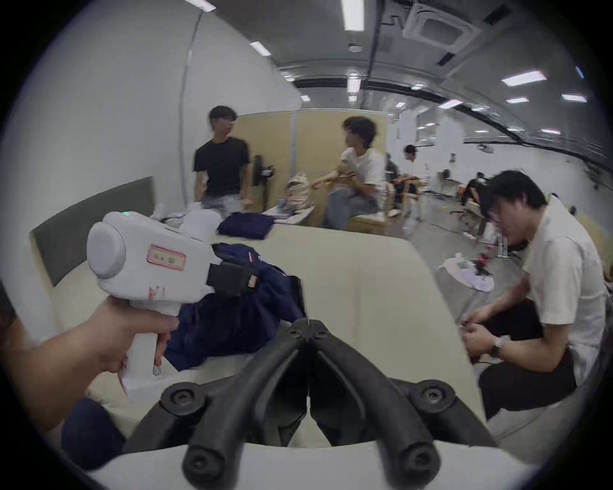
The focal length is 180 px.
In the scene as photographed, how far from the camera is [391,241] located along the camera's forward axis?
942 mm

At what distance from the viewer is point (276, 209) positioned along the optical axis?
6.142 feet

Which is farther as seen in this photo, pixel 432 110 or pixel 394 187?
pixel 432 110

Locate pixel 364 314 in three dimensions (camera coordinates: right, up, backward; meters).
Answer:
(0.168, -0.199, -0.484)

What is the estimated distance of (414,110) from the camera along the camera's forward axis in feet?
15.368

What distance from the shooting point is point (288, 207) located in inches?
69.88

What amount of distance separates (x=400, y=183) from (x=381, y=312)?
2.869 metres

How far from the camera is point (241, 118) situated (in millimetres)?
1708

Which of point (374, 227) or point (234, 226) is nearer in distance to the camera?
point (234, 226)

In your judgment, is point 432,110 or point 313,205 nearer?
point 313,205

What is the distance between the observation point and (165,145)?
122.5 centimetres

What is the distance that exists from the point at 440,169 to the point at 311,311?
7.676 metres

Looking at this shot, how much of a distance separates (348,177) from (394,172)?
1884 mm

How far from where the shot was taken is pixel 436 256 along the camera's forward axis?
1748 mm

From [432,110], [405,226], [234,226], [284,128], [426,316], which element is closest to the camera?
[426,316]

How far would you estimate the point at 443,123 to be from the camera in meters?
4.515

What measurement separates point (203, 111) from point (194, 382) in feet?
8.065

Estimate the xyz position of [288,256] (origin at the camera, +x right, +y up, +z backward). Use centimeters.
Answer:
(-7.7, -4.9, -75.9)

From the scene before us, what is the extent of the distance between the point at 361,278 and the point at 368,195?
0.977m

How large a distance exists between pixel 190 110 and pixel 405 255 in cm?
237.0

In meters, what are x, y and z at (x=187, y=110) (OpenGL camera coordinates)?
(-1.273, 1.437, -1.306)

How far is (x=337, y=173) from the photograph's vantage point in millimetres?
1438

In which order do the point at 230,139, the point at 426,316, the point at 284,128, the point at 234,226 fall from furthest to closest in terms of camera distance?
the point at 284,128 → the point at 230,139 → the point at 234,226 → the point at 426,316
